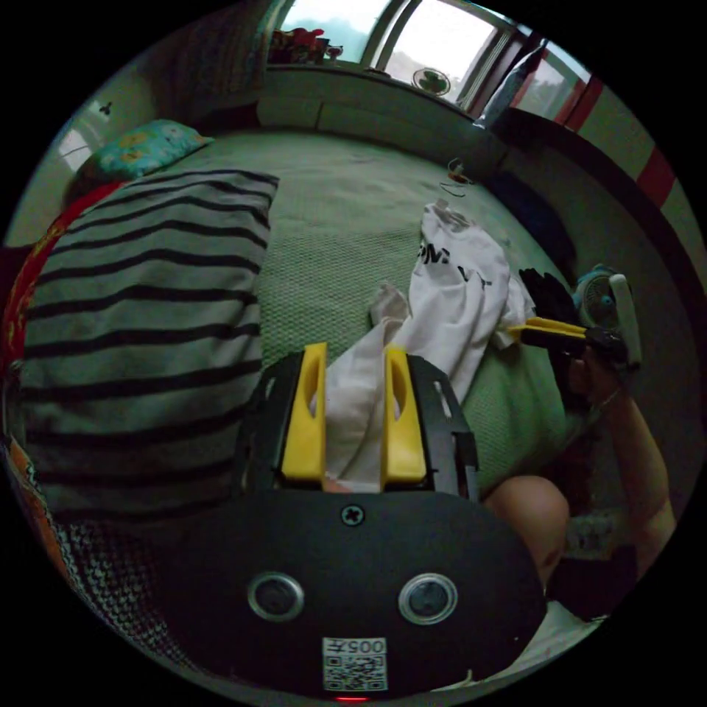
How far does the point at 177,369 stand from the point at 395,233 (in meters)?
0.414

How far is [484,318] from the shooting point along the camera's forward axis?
28.2cm

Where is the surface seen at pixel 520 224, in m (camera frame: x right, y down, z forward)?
(0.924, -0.759, 0.803)

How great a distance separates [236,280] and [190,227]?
7.6 centimetres

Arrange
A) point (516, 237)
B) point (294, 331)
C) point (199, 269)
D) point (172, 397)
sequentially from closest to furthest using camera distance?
1. point (172, 397)
2. point (199, 269)
3. point (294, 331)
4. point (516, 237)

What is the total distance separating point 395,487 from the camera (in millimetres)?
63

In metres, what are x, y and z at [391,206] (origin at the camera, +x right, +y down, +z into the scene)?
(0.083, -0.366, 0.417)

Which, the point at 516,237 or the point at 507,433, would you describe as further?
the point at 516,237

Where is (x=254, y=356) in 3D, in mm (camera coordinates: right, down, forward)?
(-93, -3, 177)

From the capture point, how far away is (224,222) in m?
0.160

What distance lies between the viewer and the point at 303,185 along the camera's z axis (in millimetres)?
372

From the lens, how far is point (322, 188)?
0.381 meters

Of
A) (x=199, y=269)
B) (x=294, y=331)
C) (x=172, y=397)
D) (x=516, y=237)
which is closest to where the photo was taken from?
(x=172, y=397)

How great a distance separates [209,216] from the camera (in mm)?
149

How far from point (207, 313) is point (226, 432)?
0.317 feet

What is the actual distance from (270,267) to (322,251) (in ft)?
0.280

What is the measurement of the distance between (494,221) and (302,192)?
2.548 feet

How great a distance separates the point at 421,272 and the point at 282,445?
34.4 centimetres

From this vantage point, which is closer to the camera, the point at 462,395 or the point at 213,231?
the point at 213,231

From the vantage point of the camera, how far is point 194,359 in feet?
0.412

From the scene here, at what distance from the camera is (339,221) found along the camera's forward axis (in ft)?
1.108

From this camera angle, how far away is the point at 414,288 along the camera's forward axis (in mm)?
305

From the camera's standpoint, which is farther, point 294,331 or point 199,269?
point 294,331
